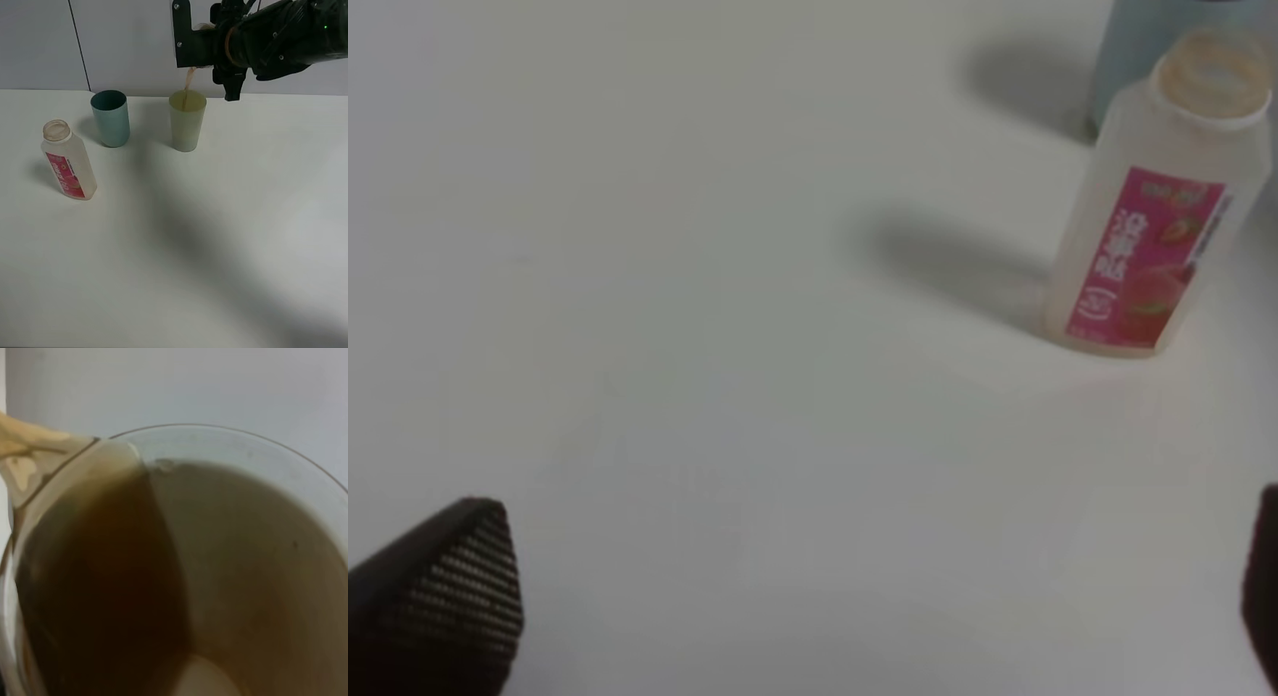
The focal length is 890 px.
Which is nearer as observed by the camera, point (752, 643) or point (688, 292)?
point (752, 643)

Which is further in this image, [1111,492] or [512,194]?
[512,194]

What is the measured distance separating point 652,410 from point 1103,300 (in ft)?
0.631

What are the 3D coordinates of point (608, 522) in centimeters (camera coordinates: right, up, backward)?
(-7.6, -6.5, -33.3)

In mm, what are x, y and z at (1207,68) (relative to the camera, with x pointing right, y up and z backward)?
(136, 97, -309)

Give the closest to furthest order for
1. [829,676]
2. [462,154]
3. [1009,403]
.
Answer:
1. [829,676]
2. [1009,403]
3. [462,154]

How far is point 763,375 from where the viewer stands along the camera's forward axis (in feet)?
1.248

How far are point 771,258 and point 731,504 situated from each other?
5.31 inches

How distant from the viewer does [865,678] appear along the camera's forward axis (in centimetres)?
30.0

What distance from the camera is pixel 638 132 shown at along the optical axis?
19.01 inches

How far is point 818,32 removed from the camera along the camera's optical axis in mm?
554

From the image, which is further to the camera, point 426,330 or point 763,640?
point 426,330

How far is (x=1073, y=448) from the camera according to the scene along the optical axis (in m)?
0.363

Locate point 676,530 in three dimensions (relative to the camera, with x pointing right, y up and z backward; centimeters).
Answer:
(-5.1, -6.8, -33.2)

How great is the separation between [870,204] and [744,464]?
168 mm

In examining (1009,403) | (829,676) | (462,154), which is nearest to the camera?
(829,676)

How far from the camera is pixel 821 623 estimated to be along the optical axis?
1.021 ft

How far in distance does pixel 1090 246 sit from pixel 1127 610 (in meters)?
0.140

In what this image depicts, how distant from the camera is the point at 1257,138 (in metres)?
0.307

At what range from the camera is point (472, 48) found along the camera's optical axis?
52.5cm

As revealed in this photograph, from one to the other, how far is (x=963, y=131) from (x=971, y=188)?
0.160 ft

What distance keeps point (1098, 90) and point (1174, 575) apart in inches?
10.42

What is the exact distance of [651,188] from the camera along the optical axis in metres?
0.454
